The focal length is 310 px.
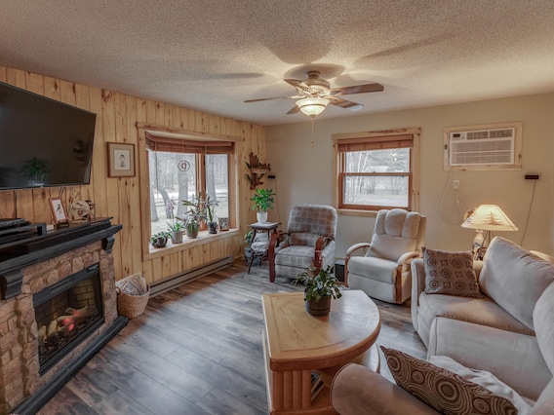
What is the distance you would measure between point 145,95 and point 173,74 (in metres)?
0.90

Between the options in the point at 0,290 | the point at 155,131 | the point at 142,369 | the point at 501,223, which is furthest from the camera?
the point at 155,131

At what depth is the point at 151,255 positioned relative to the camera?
3.68 m

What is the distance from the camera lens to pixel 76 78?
2663 mm

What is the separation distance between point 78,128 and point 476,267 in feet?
12.0

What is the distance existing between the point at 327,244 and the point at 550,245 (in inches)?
100

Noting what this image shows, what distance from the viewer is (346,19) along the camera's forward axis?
1765mm

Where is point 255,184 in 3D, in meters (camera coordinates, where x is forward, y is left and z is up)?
(5.30, 0.39, 0.40)

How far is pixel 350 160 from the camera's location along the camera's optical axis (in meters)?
4.93

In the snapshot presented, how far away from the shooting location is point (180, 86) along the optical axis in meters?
2.99

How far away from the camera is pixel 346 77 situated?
2.80 meters

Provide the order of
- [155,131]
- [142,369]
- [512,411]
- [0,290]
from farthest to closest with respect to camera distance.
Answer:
[155,131], [142,369], [0,290], [512,411]

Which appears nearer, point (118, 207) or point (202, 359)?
point (202, 359)

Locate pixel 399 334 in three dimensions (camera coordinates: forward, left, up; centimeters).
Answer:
(283, -111, -116)

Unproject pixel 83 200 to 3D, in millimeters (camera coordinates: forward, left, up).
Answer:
(2915, 1900, 72)

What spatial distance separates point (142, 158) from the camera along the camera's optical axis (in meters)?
3.54

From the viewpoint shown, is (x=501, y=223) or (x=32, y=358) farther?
(x=501, y=223)

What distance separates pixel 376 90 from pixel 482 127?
230cm

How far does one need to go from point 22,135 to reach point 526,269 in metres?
3.59

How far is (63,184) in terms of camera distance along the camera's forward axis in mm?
2491

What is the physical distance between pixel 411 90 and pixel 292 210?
7.58ft

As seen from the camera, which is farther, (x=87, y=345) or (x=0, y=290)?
(x=87, y=345)

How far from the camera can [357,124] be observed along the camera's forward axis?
4.67 m
